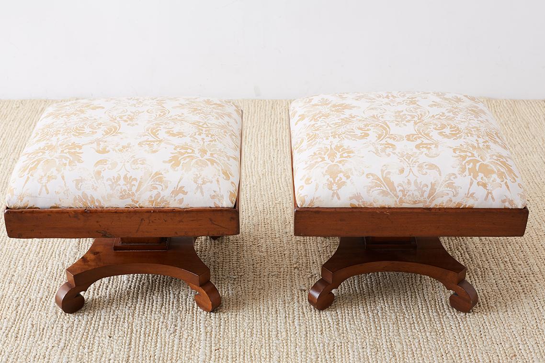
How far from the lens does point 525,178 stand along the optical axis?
67.0 inches

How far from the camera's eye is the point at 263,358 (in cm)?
116

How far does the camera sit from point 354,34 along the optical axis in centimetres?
201

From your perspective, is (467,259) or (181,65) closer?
(467,259)

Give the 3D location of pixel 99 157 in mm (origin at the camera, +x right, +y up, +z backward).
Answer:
(-311, 44, -1112)

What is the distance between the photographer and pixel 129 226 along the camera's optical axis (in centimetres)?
111

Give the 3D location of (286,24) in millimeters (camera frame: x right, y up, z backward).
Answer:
(44, 508, -1995)

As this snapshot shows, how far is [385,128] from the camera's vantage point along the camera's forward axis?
1.19 meters

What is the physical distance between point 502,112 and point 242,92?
0.88 meters

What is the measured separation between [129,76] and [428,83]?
1.03 metres

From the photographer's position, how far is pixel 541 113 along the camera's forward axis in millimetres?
2052

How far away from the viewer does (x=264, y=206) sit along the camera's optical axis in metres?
1.59

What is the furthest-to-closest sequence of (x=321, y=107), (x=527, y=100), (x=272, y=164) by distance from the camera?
(x=527, y=100) → (x=272, y=164) → (x=321, y=107)

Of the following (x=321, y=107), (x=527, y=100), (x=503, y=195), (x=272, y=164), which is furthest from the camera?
(x=527, y=100)

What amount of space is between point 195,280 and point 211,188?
0.25 metres

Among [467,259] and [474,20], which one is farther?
[474,20]

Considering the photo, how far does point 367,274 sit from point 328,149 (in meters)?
0.36

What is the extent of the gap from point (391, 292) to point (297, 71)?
100 cm

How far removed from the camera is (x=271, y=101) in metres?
2.13

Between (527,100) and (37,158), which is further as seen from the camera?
(527,100)

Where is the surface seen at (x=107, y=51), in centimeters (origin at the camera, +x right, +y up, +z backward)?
(-55, 43, -205)

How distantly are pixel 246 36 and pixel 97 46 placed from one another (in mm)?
494

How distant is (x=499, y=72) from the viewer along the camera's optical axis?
83.1 inches
